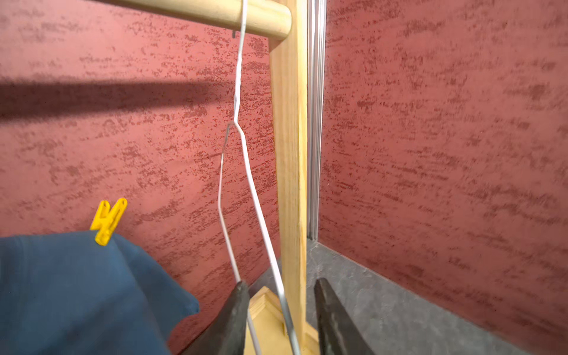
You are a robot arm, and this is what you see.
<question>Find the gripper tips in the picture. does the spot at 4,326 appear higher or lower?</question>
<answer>In the picture, the spot at 4,326 appears lower than the gripper tips.</answer>
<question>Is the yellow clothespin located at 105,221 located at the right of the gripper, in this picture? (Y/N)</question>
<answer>N</answer>
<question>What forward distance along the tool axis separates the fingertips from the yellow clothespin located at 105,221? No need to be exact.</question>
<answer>Around 11 cm to go.</answer>
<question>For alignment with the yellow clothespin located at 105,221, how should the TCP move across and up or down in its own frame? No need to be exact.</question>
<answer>The gripper should go 20 cm to the left and 5 cm down.</answer>
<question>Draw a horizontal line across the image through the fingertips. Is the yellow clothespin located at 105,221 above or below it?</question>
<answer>In the image, the yellow clothespin located at 105,221 is above the fingertips.</answer>
